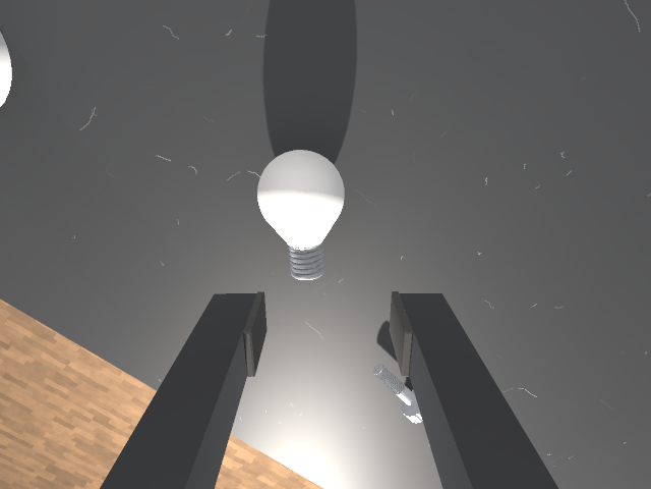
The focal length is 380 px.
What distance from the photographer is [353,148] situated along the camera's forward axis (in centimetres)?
27.9

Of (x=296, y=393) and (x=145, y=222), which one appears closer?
(x=145, y=222)

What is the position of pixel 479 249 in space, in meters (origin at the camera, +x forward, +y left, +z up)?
(0.309, -0.125, -0.004)

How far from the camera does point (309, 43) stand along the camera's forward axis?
253mm

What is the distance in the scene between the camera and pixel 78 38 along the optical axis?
0.254 metres

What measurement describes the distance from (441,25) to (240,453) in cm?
167.2

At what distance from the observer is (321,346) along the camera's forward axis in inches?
13.71

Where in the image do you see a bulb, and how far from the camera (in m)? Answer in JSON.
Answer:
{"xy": [301, 206], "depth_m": 0.235}

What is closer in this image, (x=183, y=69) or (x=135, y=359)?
(x=183, y=69)

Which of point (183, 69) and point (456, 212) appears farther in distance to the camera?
point (456, 212)

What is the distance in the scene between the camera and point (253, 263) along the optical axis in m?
0.317

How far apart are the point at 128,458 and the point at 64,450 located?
1961mm

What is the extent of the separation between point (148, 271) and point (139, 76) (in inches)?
5.95

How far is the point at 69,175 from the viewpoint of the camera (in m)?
0.290

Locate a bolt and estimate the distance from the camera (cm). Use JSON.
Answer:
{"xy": [400, 390], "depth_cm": 34.2}

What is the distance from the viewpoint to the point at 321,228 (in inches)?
9.92

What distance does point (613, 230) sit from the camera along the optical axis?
0.301 metres

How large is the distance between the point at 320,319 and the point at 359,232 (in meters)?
0.088

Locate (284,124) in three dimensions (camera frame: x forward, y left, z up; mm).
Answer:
(273, 30, 86)
